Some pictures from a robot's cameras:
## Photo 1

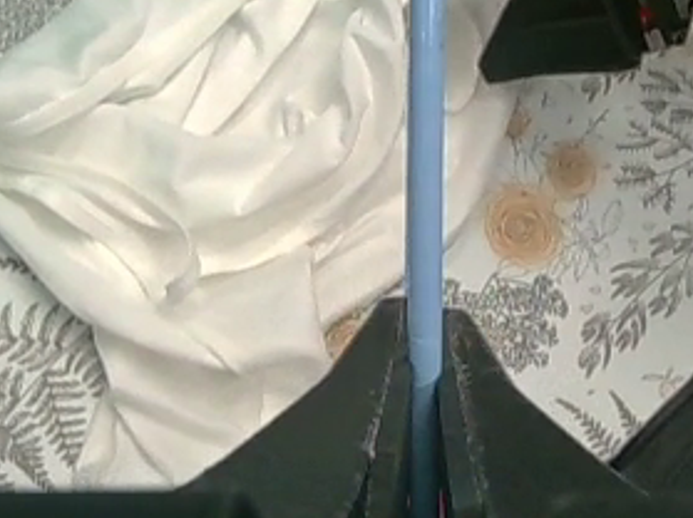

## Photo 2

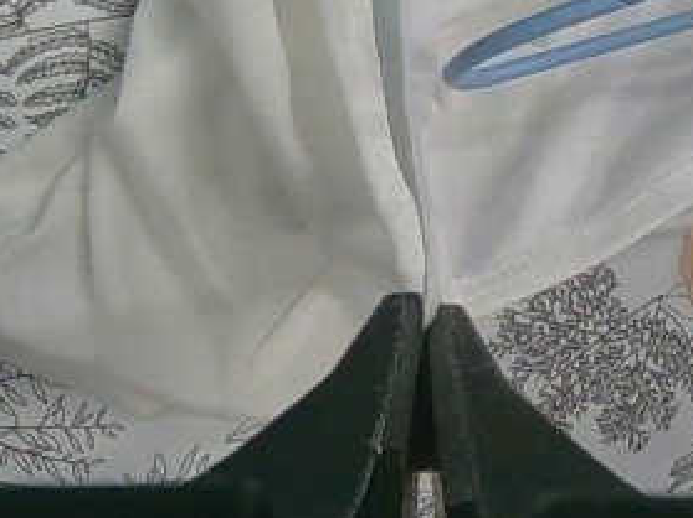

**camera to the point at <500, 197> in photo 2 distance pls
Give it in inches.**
Approx. 8.6 inches.

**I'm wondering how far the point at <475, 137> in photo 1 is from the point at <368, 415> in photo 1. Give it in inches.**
Approx. 14.8 inches.

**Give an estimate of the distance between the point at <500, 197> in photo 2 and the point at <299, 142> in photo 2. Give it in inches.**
Approx. 2.3 inches.

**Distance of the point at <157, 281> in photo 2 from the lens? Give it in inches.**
Approx. 8.0 inches.

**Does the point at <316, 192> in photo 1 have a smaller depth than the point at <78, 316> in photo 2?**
No.

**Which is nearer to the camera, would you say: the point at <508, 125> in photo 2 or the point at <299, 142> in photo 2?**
The point at <299, 142> in photo 2.

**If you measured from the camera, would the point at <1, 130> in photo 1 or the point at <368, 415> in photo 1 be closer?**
The point at <368, 415> in photo 1.

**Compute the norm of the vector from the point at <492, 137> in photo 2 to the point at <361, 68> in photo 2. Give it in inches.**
Approx. 2.4 inches.

